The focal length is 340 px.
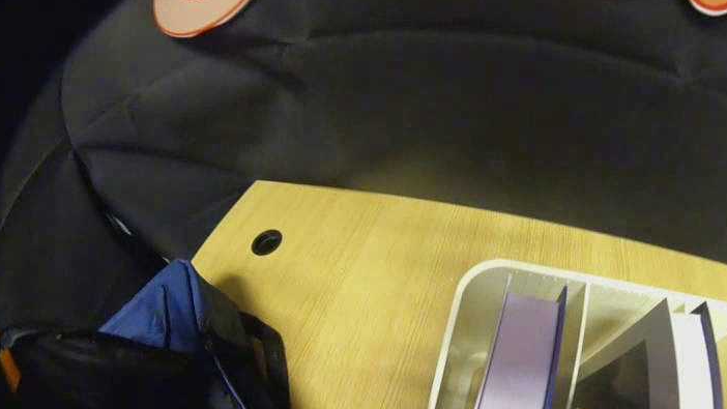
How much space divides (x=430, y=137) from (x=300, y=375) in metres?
0.344

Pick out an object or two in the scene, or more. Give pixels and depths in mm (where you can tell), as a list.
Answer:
- white bookshelf [469, 310]
- table [365, 279]: 417 mm

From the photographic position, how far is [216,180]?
24.17 inches

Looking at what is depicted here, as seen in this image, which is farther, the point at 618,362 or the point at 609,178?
the point at 609,178

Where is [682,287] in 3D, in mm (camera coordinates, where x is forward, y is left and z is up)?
(292, -446, -110)

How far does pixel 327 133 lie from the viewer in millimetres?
422

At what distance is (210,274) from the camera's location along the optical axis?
49.4 centimetres

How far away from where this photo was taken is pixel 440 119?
340 millimetres

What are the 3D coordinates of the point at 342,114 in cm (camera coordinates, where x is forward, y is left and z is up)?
(38.3, 3.1, 12.1)

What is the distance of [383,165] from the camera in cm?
46.1

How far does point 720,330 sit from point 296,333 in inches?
17.86

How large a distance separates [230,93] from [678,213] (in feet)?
1.987

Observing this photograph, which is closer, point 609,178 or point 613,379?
point 613,379

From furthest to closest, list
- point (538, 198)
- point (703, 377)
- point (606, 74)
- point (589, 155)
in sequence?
point (538, 198) → point (589, 155) → point (606, 74) → point (703, 377)

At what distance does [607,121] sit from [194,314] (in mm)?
454

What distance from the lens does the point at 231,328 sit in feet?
1.079

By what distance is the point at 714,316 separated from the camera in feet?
0.409

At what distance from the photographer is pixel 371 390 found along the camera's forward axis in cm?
30.1
